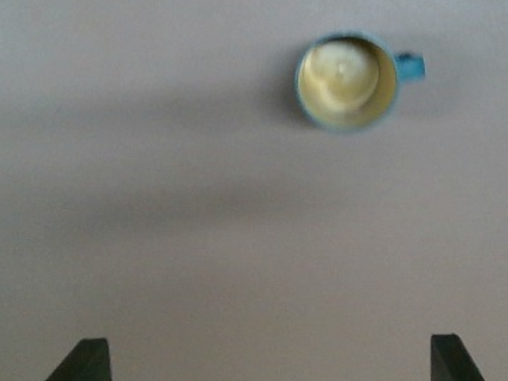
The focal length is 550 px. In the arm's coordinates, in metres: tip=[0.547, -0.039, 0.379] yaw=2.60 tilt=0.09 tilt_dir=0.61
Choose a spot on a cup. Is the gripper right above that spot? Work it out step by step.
Cup: at (351, 76)
Going straight down, the gripper lands at: (308, 127)
Gap right in the picture ≈ 0.041 m
Gap up in the picture ≈ 0.050 m
Picture right, in the arm's axes = (cos(yaw), sin(yaw)) = (cos(2.60), sin(2.60)) = (-0.857, 0.516)
Picture up, in the arm's axes = (-sin(yaw), cos(yaw)) = (-0.516, -0.857)
Move = gap right × picture right + gap up × picture up = 0.041 × (-0.857, 0.516) + 0.050 × (-0.516, -0.857) = (-0.061, -0.022) m
New position = tip + move = (0.547, -0.039) + (-0.061, -0.022) = (0.486, -0.061) m
Length of the move = √((-0.061)² + (-0.022)²) = 0.065 m
Lined up (within 0.02 m)? 0.065 ≥ 0.02, so no
